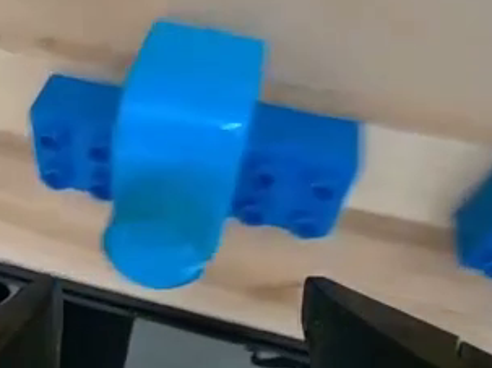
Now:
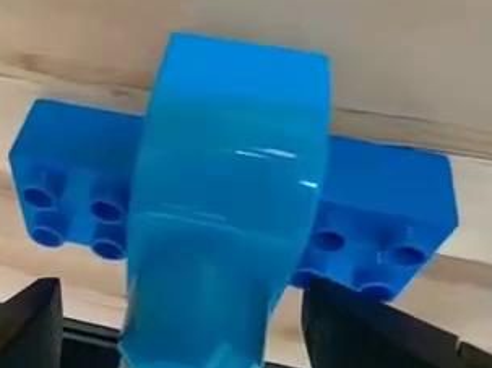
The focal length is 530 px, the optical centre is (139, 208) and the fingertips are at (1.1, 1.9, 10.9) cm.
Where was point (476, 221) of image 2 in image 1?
[390, 180]
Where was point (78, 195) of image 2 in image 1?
[80, 147]
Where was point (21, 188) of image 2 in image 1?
[38, 136]
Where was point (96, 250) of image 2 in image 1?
[92, 192]
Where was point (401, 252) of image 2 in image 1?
[318, 190]
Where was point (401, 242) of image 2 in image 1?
[318, 182]
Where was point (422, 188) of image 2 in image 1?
[337, 144]
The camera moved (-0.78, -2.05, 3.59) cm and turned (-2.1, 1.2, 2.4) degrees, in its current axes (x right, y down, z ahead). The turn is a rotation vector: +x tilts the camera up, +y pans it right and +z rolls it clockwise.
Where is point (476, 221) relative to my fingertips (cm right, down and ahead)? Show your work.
Match in image 1: (390, 180)
Lens distortion: small
Corrected for the turn = (390, 180) rotated by (2.1, -1.2, -2.4) degrees = (375, 151)
Parallax in x = 375 − 476 = -101 px
Pixels from centre = 375 − 139 = 236 px
Depth = (focal length × move right − pixels from centre × move ahead) ÷ parallax = (530 × (-0.78) − 236 × 3.59) ÷ (-101) = (-413.4 − 847.24) ÷ (-101) = -1260.64 ÷ (-101) = 12.5 cm
Right of the camera = (x − centre x) × depth ÷ focal length = (476 − 139) × 12.5 ÷ 530 = 7.9 cm
Down from the camera = (y − centre y) × depth ÷ focal length = (221 − 208) × 12.5 ÷ 530 = 0.3 cm
Offset = (right, down, depth) − fingertips = (7.9, 0.3, 12.5) − (1.1, 1.9, 10.9) = (6.8, -1.6, 1.6) cm
If I closed now, would that point be between the fingertips? no
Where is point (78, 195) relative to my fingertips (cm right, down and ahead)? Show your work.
Match in image 1: (80, 147)
Lens distortion: small
Corrected for the turn = (80, 147) rotated by (2.1, -1.2, -2.4) degrees = (65, 130)
Parallax in y = 130 − 195 = -65 px
Pixels from centre = 130 − 208 = -78 px
Depth = (focal length × move down − pixels from centre × move ahead) ÷ parallax = (530 × (-2.05) − (-78) × 3.59) ÷ (-65) = (-1086.5 − (-280.02)) ÷ (-65) = -806.48 ÷ (-65) = 12.4 cm
Right of the camera = (x − centre x) × depth ÷ focal length = (78 − 139) × 12.4 ÷ 530 = -1.4 cm
Down from the camera = (y − centre y) × depth ÷ focal length = (195 − 208) × 12.4 ÷ 530 = -0.3 cm
Offset = (right, down, depth) − fingertips = (-1.4, -0.3, 12.4) − (1.1, 1.9, 10.9) = (-2.5, -2.2, 1.5) cm
If I closed now, would that point be between the fingertips? no
